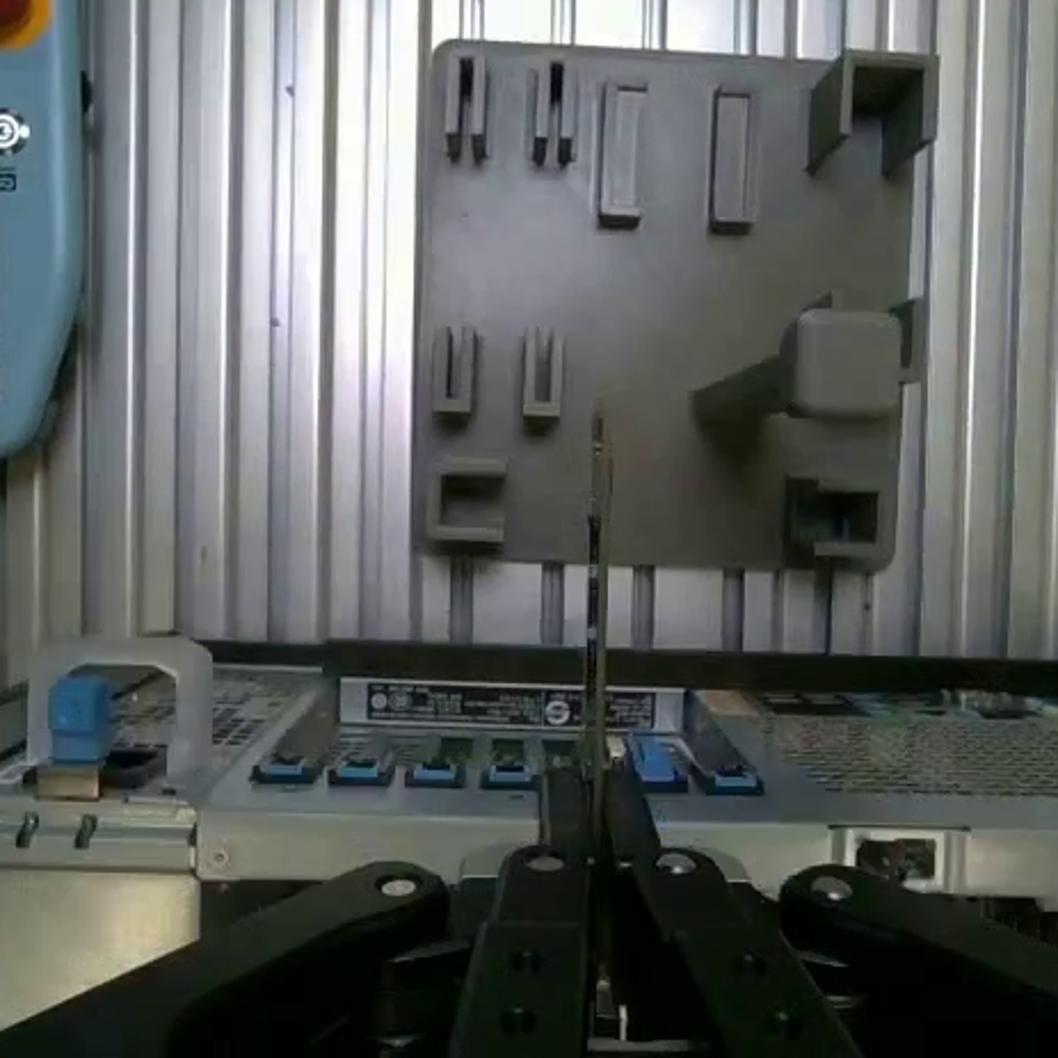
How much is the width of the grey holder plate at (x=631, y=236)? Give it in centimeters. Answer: 20.0 cm, roughly.
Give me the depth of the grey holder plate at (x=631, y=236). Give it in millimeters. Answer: Estimated at 378 mm.
